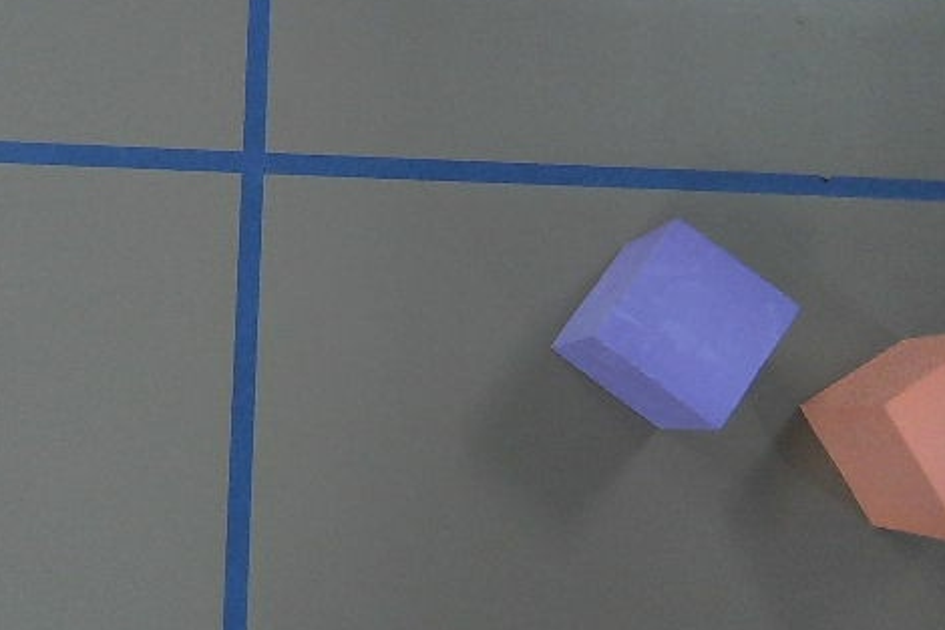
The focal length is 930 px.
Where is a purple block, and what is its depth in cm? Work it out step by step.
Position in the image: (678, 327)
Edge pixels: (625, 401), (731, 256)
Apparent span = sqrt((731 - 625)^2 + (401 - 256)^2) = 180 px
True span ≈ 7.3 cm
Distance from the camera = focal length * true span / apparent span = 930 * 7.3 / 180 = 37.7 cm
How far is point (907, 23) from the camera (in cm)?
44.7
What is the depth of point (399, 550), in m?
0.402
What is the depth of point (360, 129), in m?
0.424
